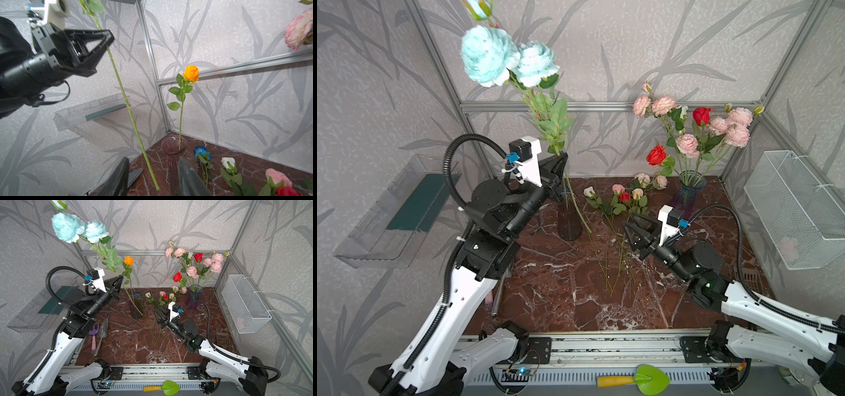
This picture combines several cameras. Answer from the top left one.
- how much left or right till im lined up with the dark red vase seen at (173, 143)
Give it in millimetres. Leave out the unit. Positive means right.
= +85
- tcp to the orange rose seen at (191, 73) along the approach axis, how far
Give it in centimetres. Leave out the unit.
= 37.0
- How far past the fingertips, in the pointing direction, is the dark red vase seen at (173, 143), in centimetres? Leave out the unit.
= 24.1
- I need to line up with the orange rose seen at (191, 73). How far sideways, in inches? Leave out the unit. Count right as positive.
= +6.3
